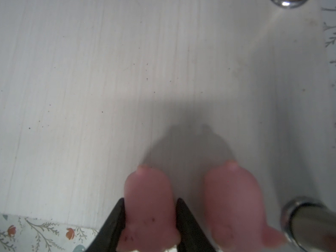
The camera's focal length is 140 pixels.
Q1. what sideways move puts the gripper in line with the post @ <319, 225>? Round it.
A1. Right: 0.09 metres

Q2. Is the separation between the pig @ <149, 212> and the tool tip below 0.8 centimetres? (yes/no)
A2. No

